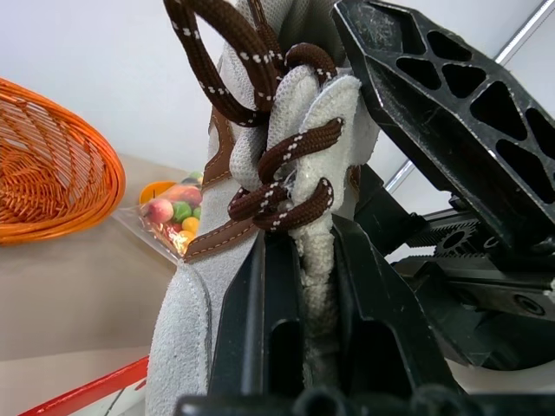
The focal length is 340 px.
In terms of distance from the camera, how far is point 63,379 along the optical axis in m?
0.255

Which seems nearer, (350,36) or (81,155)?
(350,36)

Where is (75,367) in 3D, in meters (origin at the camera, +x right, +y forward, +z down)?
(-0.160, 0.267, 0.125)

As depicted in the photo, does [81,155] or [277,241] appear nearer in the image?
[277,241]

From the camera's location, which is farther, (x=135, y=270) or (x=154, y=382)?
(x=135, y=270)

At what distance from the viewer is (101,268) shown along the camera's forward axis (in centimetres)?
36.4

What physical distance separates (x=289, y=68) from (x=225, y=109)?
0.018 meters

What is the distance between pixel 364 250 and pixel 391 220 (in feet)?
0.244

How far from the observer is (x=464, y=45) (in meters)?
0.074

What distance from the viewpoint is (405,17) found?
7.7 centimetres

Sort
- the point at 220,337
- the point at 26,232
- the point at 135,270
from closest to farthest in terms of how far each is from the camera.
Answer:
the point at 220,337 < the point at 26,232 < the point at 135,270

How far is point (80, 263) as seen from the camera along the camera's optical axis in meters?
0.353

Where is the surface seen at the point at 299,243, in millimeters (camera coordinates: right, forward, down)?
(4, 72, 7)

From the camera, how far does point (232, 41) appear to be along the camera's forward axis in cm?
6.5

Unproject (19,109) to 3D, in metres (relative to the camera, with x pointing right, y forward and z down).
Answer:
(-0.276, 0.360, -0.106)

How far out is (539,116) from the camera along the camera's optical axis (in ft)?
0.225

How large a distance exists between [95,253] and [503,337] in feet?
1.265

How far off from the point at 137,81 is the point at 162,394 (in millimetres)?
511

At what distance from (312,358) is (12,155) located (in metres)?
0.462

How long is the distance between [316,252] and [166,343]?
50mm

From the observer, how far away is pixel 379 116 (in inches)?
2.79

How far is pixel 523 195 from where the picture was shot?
65mm

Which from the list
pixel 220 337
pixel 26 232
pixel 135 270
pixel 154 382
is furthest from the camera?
pixel 135 270
